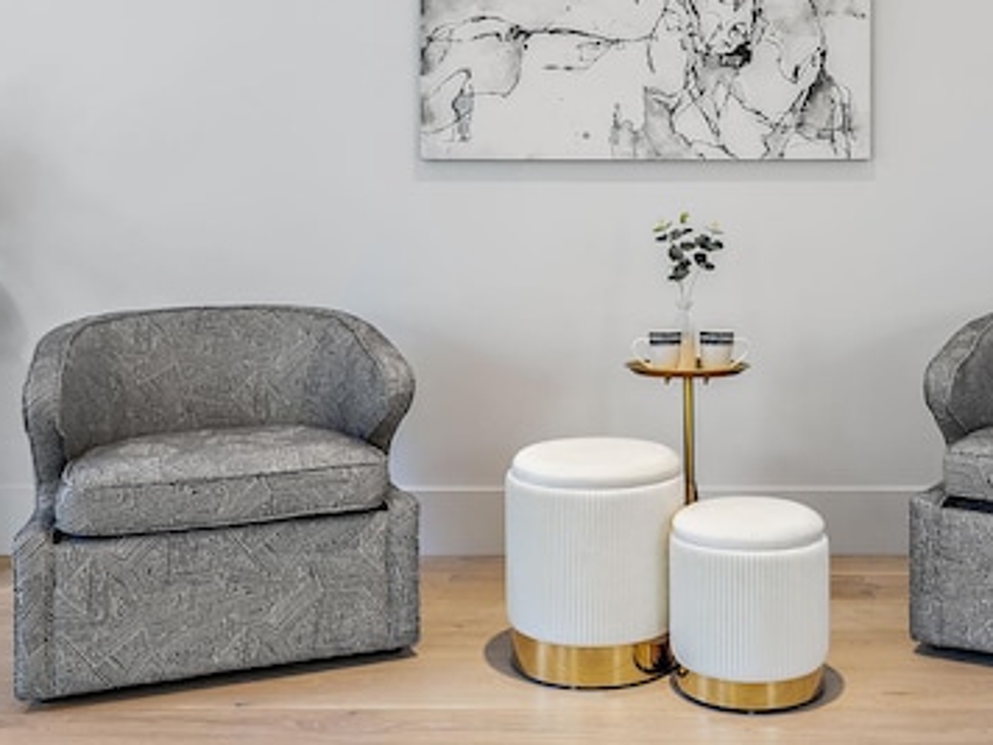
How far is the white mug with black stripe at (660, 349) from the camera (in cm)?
302.5
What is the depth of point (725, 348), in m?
3.033
